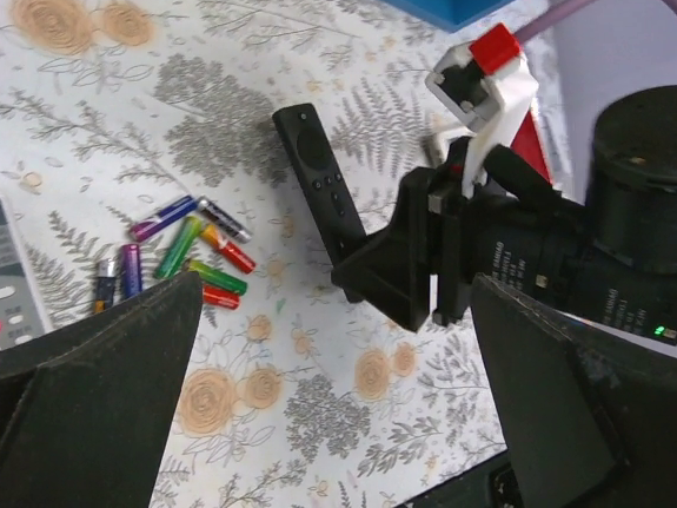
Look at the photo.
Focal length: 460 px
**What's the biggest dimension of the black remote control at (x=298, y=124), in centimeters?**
11 cm

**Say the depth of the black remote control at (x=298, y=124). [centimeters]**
32 cm

